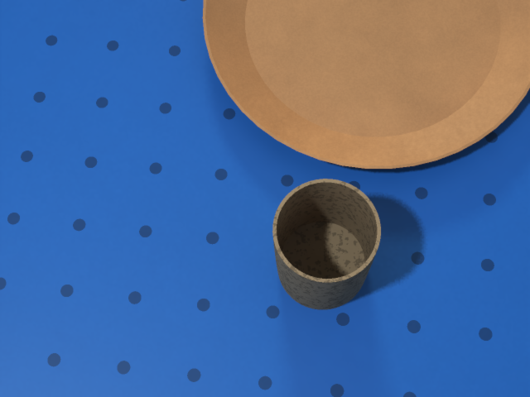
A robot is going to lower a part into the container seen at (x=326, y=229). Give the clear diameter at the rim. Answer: 3.4 cm
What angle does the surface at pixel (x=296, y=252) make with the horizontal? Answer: 0 deg
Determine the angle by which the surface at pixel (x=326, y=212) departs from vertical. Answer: 1 deg
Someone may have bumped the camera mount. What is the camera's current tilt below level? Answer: 72 deg
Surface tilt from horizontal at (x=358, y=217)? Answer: 89 deg
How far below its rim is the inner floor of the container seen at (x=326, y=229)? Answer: 4.6 cm
